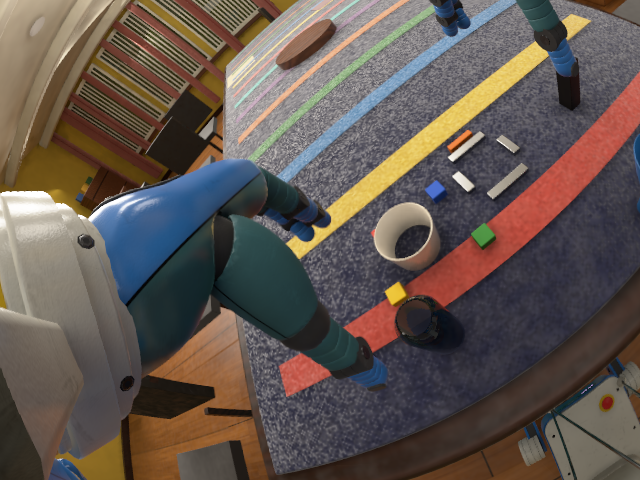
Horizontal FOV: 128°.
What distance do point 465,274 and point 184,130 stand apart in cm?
275.6

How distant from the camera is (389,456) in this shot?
0.354 meters

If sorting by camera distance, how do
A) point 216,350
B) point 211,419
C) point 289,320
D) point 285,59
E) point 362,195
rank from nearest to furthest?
point 289,320 → point 362,195 → point 285,59 → point 211,419 → point 216,350

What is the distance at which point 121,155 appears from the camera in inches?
183.51

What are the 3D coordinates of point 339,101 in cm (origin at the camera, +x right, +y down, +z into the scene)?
(6.3, -45.0, 85.9)

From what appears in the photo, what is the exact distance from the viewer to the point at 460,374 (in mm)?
345

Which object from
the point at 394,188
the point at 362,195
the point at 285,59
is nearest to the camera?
the point at 394,188

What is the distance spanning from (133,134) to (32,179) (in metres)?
2.187

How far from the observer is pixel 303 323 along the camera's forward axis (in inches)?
3.83

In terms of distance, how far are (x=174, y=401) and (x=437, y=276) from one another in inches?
45.21

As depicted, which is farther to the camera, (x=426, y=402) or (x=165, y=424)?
(x=165, y=424)

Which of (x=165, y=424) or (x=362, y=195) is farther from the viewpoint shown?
(x=165, y=424)

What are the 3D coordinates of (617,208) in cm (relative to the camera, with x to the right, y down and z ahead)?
(45.0, -4.8, 26.5)

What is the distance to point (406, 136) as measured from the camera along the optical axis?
0.608 metres

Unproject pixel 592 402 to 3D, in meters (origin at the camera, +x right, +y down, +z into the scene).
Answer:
(0.676, 0.403, 0.397)

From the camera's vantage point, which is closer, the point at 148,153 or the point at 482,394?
the point at 482,394

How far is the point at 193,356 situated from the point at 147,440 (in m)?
1.348

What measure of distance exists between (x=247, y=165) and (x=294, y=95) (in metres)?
1.155

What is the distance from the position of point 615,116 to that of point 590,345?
40.9 centimetres

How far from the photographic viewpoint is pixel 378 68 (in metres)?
0.811

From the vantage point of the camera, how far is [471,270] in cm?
39.8

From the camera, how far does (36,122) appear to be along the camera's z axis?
288.0cm

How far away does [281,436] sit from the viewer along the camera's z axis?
474 mm
